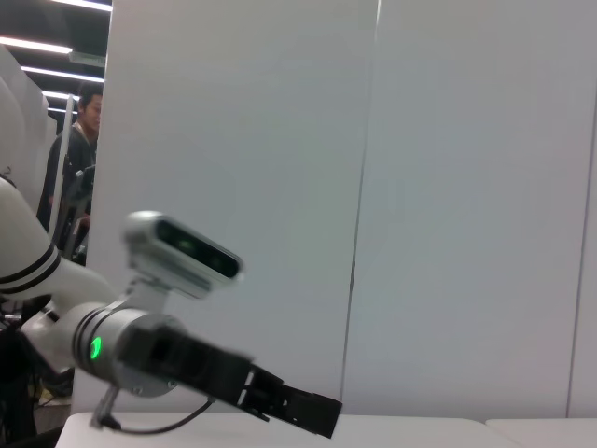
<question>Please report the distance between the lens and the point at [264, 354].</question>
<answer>Roughly 88.8 centimeters from the viewpoint.</answer>
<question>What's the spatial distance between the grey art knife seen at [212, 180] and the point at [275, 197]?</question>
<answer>I don't see any grey art knife in this image.</answer>
